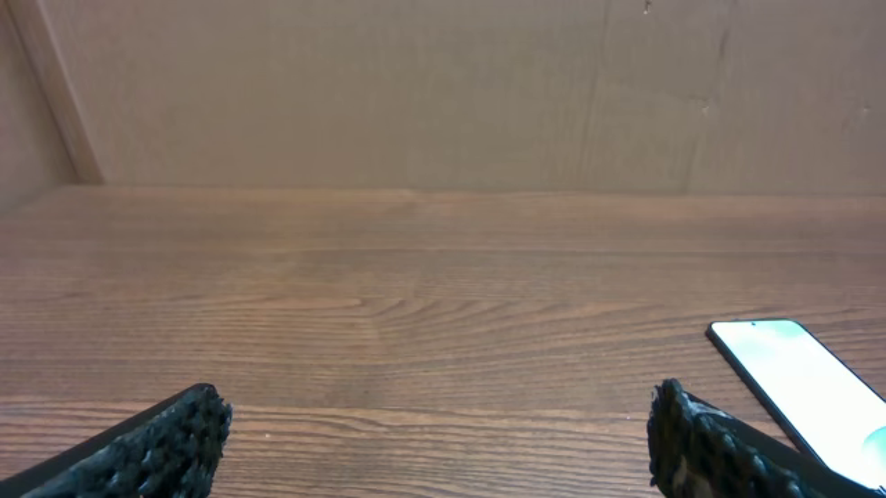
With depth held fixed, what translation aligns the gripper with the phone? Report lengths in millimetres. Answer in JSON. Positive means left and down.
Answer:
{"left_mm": -250, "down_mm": 149}
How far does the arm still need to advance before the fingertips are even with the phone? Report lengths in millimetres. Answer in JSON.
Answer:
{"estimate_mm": 146}
